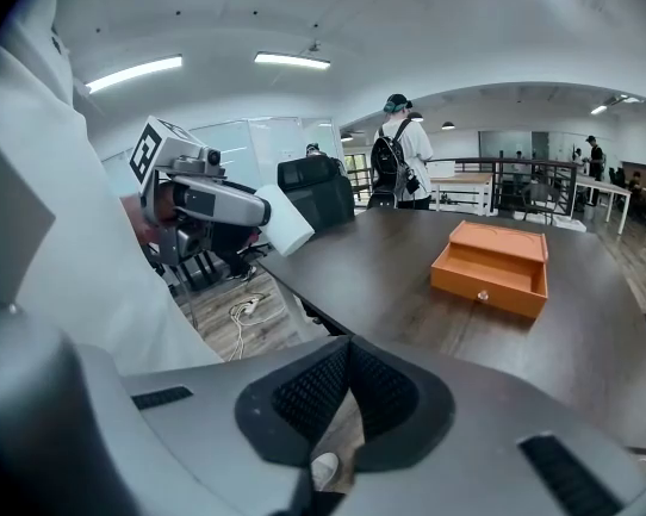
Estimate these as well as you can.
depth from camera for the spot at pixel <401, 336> 0.30 meters
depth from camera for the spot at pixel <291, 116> 3.23 meters
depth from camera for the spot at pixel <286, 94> 3.01 meters
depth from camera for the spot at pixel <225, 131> 2.69 meters
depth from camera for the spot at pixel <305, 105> 3.29 meters
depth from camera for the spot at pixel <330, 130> 3.81 meters
